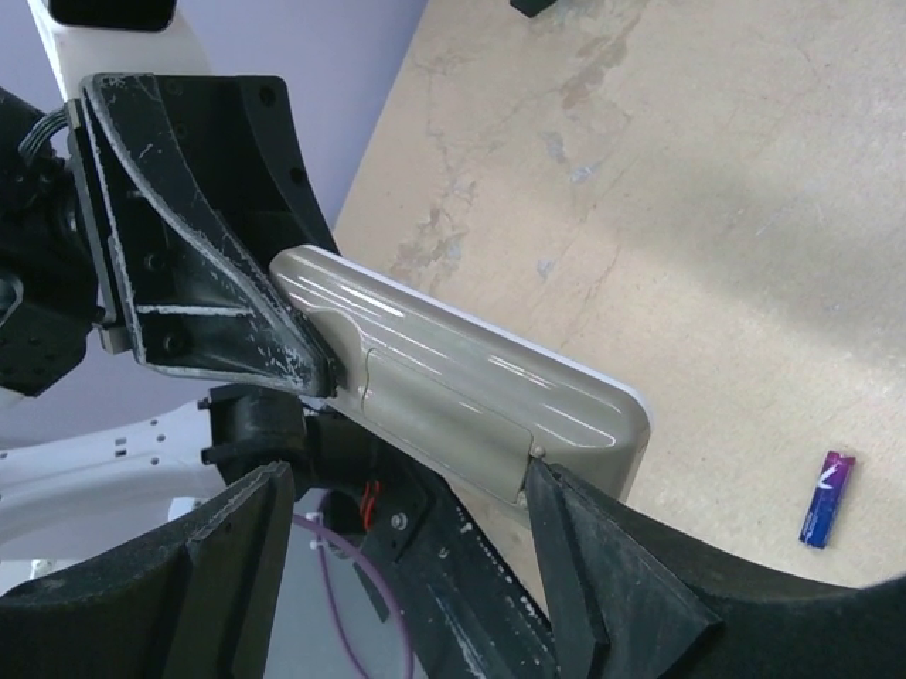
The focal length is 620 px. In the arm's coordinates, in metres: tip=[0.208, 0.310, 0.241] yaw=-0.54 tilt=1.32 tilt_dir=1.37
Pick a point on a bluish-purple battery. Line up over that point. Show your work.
Bluish-purple battery: at (838, 463)
Going straight down, the gripper lands at: (478, 464)
Error right in the picture ~ 0.015 m
Error up in the picture ~ 0.015 m
Picture right, in the arm's axes = (cos(yaw), sin(yaw)) = (cos(-0.54), sin(-0.54)) = (0.858, -0.514)
Picture up, in the arm's axes = (-sin(yaw), cos(yaw)) = (0.514, 0.858)
Move = error right * picture right + error up * picture up = 0.015 * (0.858, -0.514) + 0.015 * (0.514, 0.858) = (0.021, 0.005) m
New position = tip + move = (0.208, 0.310) + (0.021, 0.005) = (0.229, 0.315) m
Length of the move = sqrt(0.021**2 + 0.005**2) = 0.022 m
Lined up before the move (within 0.02 m)? 0.022 >= 0.02, so no
